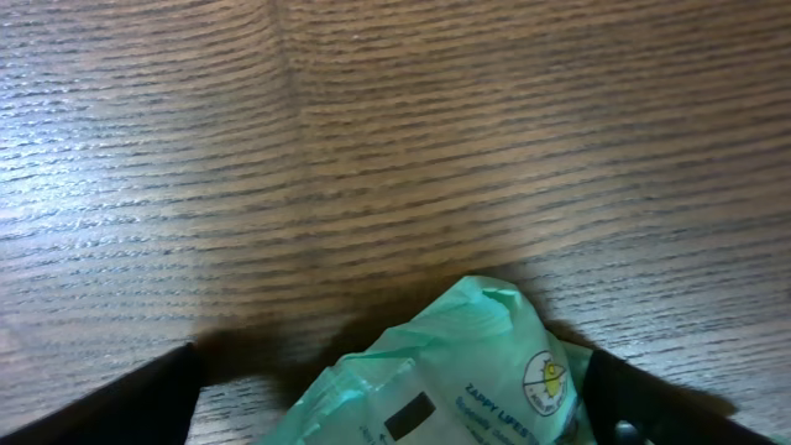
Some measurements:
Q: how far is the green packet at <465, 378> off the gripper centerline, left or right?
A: Right 1.6 centimeters.
